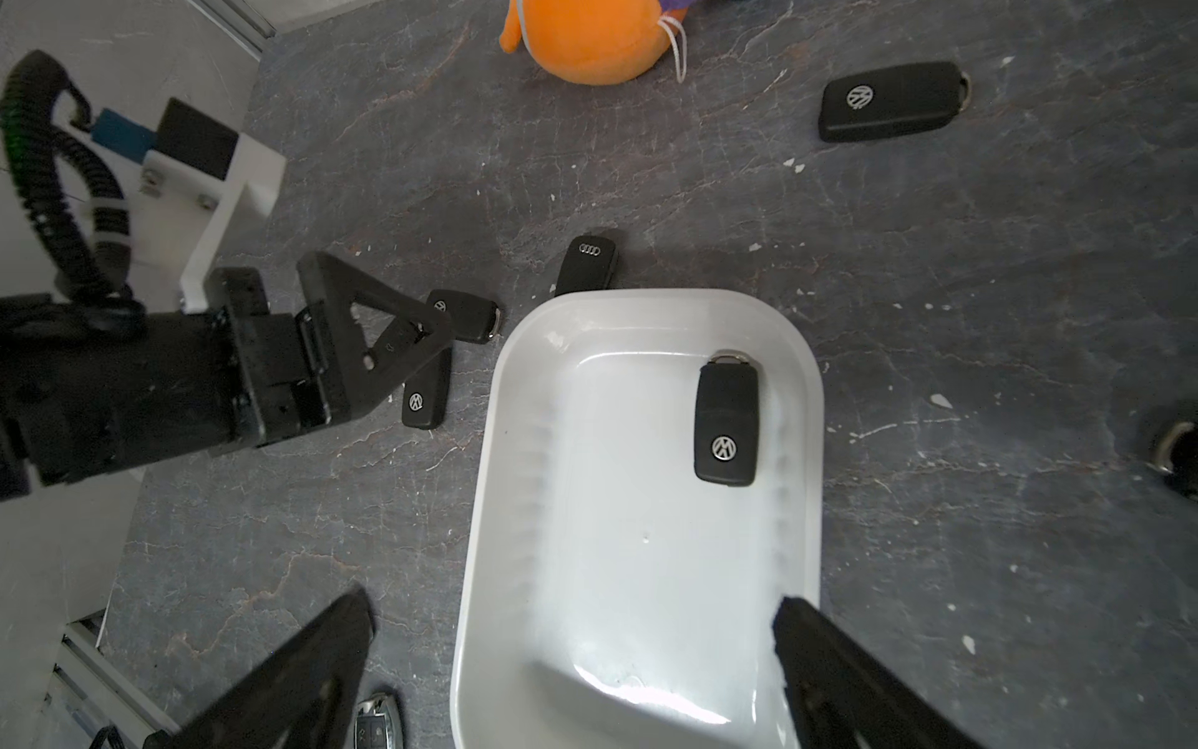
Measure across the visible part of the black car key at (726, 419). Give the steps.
Actual size: about 3.3 cm
Edges: (695, 418), (759, 421)
Size in the image = sqrt((759 - 695)^2 + (421 - 418)^2) = 64 px
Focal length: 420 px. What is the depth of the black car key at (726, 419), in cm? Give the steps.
Depth = focal length * actual size / size in the image = 420 * 3.3 / 64 = 21.7 cm
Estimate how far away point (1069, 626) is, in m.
0.184
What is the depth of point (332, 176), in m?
0.436
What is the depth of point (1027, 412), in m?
0.200
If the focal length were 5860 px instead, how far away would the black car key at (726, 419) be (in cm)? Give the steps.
Depth = focal length * actual size / size in the image = 5860 * 3.3 / 64 = 302.2 cm
